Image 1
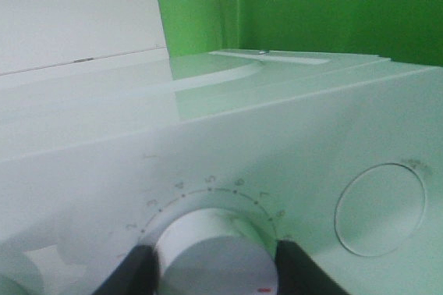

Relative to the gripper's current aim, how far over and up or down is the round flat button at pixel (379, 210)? 5.7 centimetres right; 1.4 centimetres up
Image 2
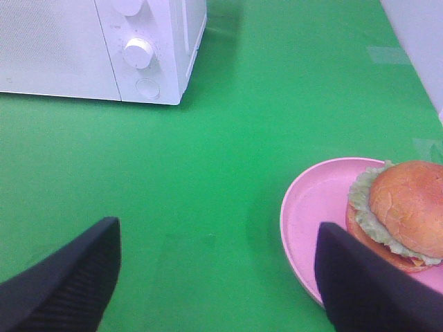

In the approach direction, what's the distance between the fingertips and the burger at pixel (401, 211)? 18.6 centimetres
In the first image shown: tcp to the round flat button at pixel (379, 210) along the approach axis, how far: 1.5 centimetres
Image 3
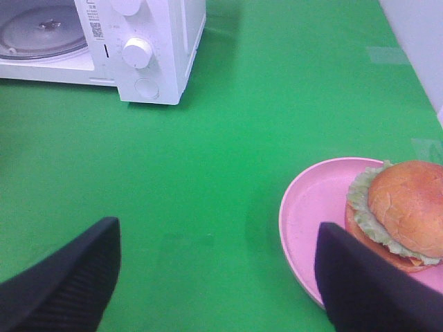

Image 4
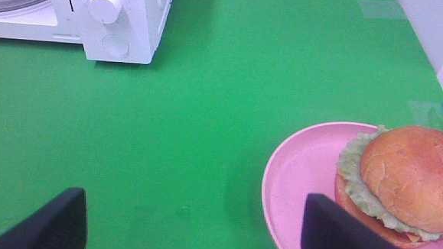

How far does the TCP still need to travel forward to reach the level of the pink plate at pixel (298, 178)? 26.5 centimetres
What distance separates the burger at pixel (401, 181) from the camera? 32.9 centimetres
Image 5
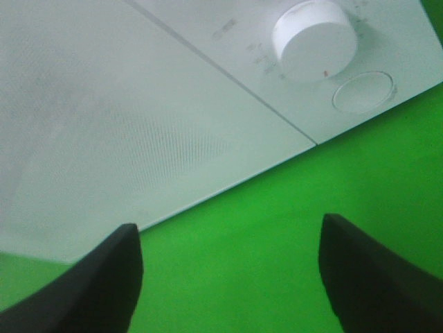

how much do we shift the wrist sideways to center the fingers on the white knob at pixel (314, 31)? 4.1 centimetres right
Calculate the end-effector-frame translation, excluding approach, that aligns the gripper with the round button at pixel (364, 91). 8.3 centimetres right; 3.4 centimetres up
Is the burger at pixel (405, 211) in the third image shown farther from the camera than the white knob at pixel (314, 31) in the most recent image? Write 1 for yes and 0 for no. 1
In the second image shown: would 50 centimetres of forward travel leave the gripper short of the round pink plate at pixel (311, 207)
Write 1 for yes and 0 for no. 0
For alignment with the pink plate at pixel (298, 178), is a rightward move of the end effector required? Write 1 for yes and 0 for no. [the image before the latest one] 1
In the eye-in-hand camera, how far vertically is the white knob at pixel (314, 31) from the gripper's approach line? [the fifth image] 6.8 centimetres up
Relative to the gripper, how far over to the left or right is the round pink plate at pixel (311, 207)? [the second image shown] 11.5 centimetres right
